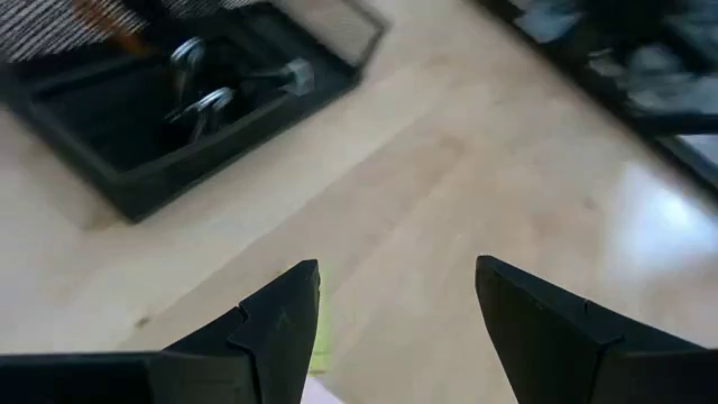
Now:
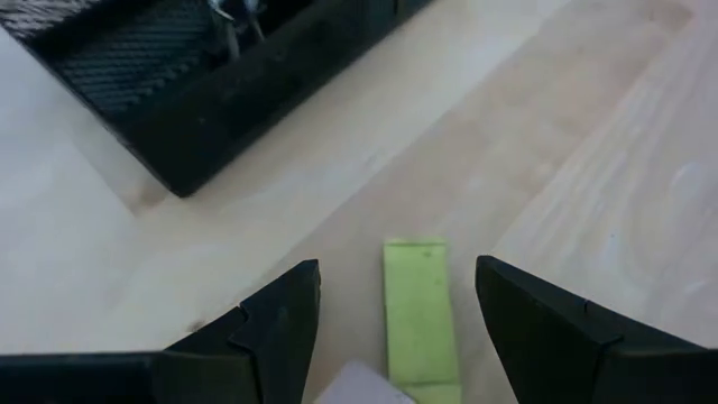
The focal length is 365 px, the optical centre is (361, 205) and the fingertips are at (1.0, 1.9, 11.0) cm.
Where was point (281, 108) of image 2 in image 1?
[209, 171]
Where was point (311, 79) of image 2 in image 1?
[232, 155]
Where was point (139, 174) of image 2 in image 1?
[90, 206]
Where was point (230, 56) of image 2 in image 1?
[191, 136]
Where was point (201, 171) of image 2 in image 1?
[147, 208]
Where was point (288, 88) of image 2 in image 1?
[218, 159]
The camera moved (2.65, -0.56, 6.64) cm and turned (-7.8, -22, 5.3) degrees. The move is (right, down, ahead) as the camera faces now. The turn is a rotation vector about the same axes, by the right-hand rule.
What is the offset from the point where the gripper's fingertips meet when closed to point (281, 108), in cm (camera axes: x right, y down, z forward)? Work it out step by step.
Same point in image 1: (209, 171)
Lens distortion: small
Corrected for the turn = (209, 171) rotated by (7.8, 22, -5.3) degrees = (351, 131)
Shift in x = 351 - 281 = 70 px
Pixels from centre = 351 - 361 = -10 px
Depth = (focal length * move right - pixels from centre * move ahead) / shift = (365 * 2.65 - (-10) * 6.64) / 70 = (967.25 - (-66.4)) / 70 = 1033.65 / 70 = 14.8 cm
Right of the camera = (x - centre x) * depth / focal length = (281 - 361) * 14.8 / 365 = -3.2 cm
Down from the camera = (y - centre y) * depth / focal length = (108 - 205) * 14.8 / 365 = -3.9 cm
From the fingertips = (right, down, depth) - fingertips = (-3.2, -3.9, 14.8) - (1.0, 1.9, 11.0) = (-4.2, -5.8, 3.8) cm
Between the fingers? no
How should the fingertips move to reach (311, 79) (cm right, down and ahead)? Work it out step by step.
Same point in image 1: (232, 155)
Lens distortion: small
Corrected for the turn = (232, 155) rotated by (7.8, 22, -5.3) degrees = (370, 113)
Shift in x = 370 - 311 = 59 px
Pixels from centre = 370 - 361 = 9 px
Depth = (focal length * move right - pixels from centre * move ahead) / shift = (365 * 2.65 - 9 * 6.64) / 59 = (967.25 - 59.76) / 59 = 907.49 / 59 = 15.4 cm
Right of the camera = (x - centre x) * depth / focal length = (311 - 361) * 15.4 / 365 = -2.1 cm
Down from the camera = (y - centre y) * depth / focal length = (79 - 205) * 15.4 / 365 = -5.3 cm
From the fingertips = (right, down, depth) - fingertips = (-2.1, -5.3, 15.4) - (1.0, 1.9, 11.0) = (-3.1, -7.2, 4.4) cm
Between the fingers? no
